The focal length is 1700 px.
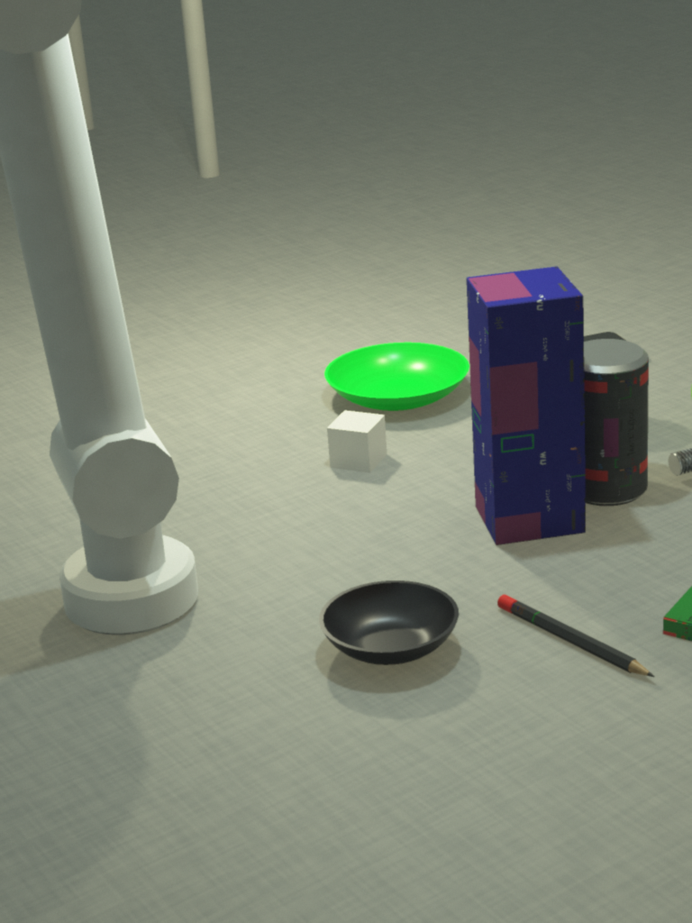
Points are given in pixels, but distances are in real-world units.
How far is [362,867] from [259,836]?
0.070 meters

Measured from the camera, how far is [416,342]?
1.650 meters

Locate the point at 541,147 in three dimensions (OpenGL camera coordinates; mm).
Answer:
(272, 435, -2361)

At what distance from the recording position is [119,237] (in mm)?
2118

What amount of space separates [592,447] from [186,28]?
113.8 cm

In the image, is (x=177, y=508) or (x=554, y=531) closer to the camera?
(x=554, y=531)

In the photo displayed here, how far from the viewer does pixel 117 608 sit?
1.230 m

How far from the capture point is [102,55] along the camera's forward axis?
3.135 meters

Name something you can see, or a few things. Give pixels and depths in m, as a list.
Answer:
- cube (357, 441): 1.453 m
- bowl (396, 375): 1.639 m

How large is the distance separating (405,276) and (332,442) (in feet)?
1.626

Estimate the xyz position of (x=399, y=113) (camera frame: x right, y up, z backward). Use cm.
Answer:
(8.2, 53.0, -259.1)

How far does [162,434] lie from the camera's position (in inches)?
61.63

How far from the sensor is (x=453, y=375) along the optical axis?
160.6cm

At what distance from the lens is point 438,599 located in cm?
121.7

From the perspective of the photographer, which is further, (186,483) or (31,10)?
(186,483)

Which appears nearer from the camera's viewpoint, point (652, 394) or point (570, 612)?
point (570, 612)

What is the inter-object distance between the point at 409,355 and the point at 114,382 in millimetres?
518

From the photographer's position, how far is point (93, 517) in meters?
1.201
